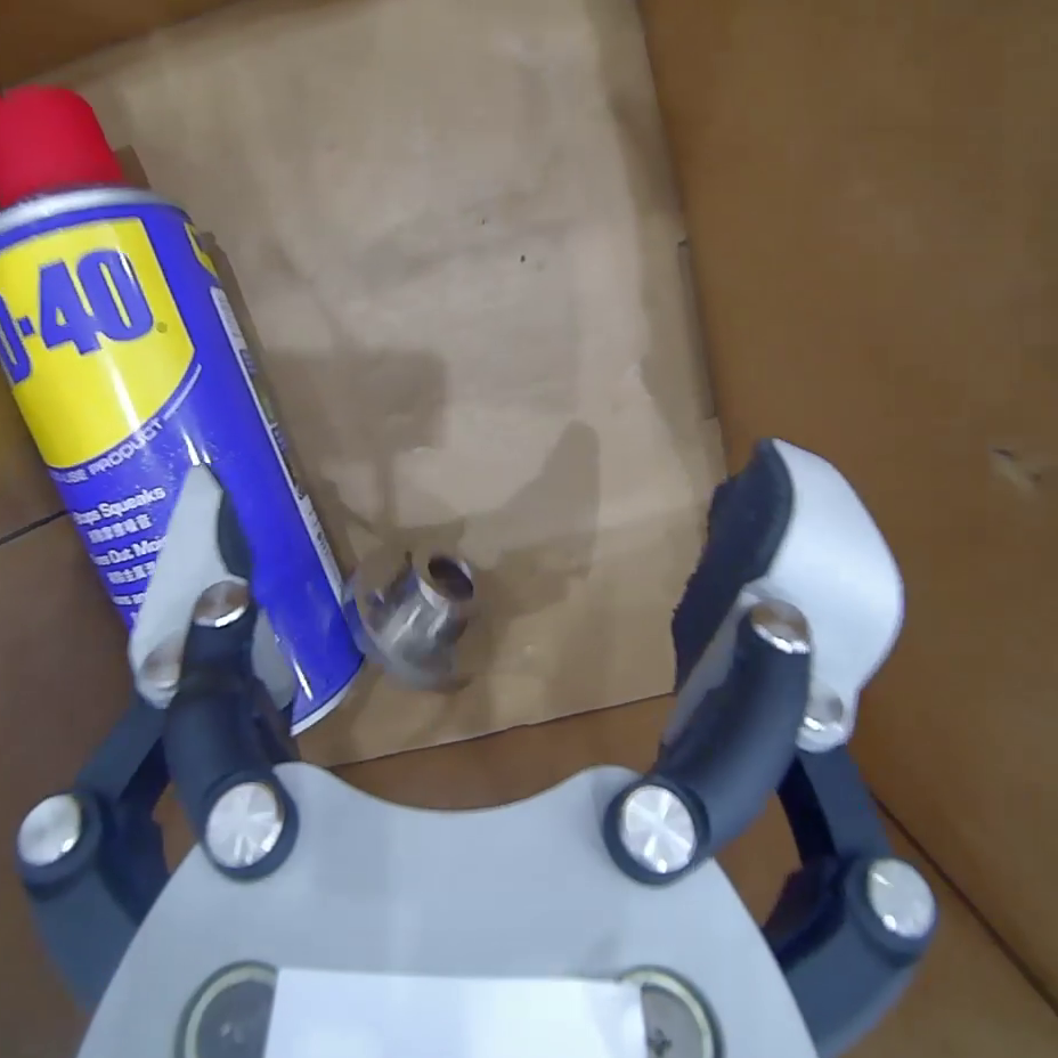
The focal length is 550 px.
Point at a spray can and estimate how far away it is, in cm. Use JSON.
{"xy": [96, 294], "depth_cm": 13.0}
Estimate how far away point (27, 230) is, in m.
0.127
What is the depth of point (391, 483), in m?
0.206
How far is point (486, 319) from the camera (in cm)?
19.4
